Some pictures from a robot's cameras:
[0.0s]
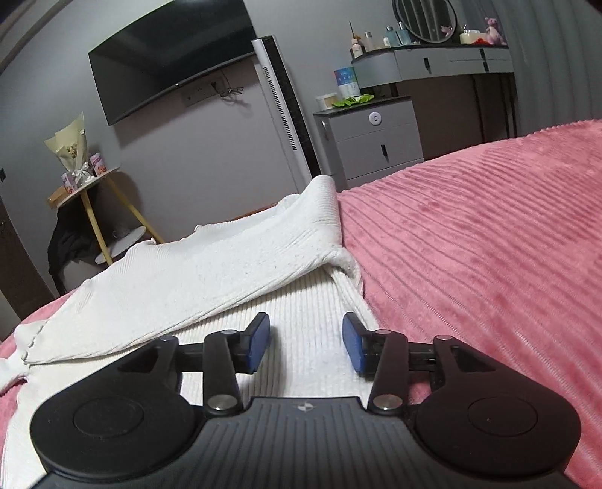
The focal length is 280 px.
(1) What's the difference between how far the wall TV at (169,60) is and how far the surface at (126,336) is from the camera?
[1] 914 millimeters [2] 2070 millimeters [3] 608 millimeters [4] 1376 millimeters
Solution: 1
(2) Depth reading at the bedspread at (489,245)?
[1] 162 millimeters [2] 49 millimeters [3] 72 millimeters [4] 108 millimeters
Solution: 1
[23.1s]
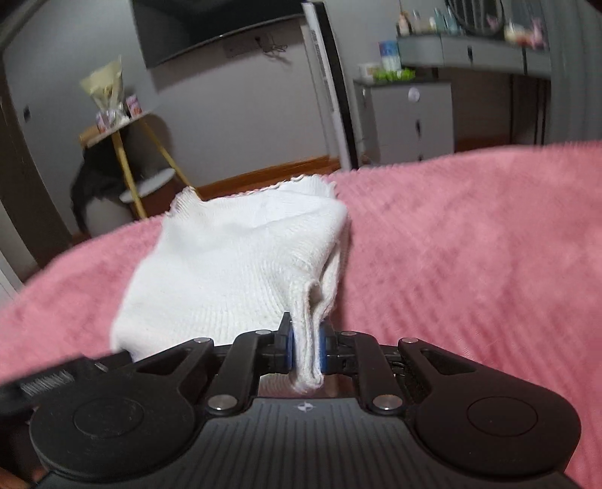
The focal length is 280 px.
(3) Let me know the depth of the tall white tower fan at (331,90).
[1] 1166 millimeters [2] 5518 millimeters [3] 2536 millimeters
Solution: 1
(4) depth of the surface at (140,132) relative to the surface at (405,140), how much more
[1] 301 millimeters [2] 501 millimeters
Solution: 1
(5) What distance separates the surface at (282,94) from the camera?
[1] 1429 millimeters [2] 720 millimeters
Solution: 1
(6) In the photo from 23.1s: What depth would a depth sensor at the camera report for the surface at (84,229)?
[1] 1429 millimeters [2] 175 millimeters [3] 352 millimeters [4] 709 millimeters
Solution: 1
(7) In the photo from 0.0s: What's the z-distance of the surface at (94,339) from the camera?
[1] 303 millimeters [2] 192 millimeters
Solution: 2
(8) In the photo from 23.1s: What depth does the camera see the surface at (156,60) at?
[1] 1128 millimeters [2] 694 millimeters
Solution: 1
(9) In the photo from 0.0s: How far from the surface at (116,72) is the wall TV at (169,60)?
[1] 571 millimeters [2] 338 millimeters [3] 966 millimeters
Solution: 2
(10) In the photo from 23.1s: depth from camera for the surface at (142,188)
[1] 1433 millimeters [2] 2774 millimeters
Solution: 1
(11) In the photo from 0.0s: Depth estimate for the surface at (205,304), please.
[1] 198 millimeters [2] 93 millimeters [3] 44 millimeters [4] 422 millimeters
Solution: 1
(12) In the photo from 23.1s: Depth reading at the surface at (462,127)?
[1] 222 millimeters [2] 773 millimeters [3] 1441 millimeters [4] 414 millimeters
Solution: 3
